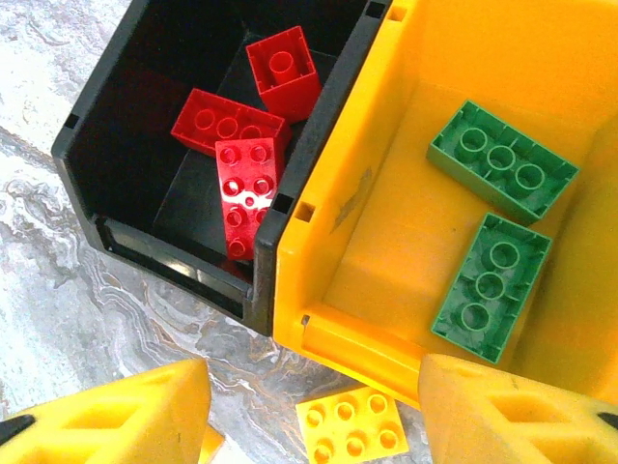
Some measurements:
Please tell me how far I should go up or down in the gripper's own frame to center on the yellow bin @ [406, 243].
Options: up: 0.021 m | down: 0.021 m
down: 0.021 m
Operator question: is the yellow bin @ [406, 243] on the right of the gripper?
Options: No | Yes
Yes
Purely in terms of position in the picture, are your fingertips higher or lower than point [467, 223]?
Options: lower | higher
lower
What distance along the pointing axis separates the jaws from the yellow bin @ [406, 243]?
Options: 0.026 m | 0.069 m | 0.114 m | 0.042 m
0.114 m
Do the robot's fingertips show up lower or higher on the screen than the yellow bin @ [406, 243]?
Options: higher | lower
lower
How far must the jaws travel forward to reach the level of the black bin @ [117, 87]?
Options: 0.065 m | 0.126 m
0.126 m
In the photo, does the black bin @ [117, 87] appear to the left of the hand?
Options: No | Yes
Yes
